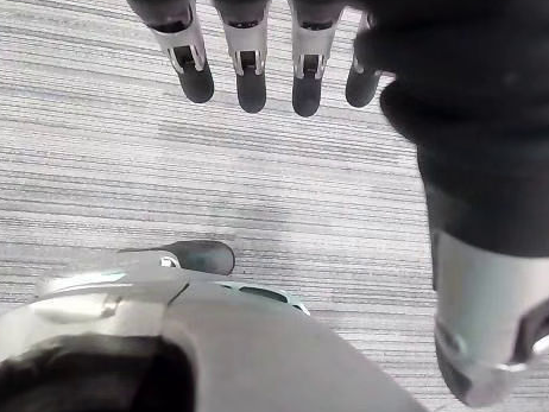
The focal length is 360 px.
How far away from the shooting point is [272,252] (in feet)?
1.987

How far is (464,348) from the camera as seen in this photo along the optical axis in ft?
0.285

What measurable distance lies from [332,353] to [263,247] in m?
0.468

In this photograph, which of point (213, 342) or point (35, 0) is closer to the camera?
point (213, 342)

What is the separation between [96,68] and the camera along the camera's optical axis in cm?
57.5

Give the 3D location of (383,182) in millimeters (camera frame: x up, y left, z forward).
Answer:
(43, -197, 641)

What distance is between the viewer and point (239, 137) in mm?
607

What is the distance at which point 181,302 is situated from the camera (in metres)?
0.172

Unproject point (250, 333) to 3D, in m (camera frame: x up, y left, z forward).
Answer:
(-0.050, 0.009, 0.145)

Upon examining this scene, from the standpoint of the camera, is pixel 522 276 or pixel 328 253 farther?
pixel 328 253

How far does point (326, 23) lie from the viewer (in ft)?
0.404

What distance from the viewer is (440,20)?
52mm

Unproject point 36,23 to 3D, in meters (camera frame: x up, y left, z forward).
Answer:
(0.282, 0.366, 0.566)

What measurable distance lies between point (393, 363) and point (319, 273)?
207 mm

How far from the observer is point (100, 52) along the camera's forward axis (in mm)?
576

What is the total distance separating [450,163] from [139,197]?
1.862ft

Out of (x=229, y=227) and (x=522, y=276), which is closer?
(x=522, y=276)

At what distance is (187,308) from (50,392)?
0.056 metres

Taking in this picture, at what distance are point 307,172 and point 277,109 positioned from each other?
121mm

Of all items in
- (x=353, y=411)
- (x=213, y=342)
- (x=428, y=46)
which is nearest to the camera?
(x=428, y=46)

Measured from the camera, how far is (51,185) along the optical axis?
1.842 feet

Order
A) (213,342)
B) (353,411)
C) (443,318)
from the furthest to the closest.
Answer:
(213,342)
(353,411)
(443,318)

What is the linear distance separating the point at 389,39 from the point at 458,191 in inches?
1.21
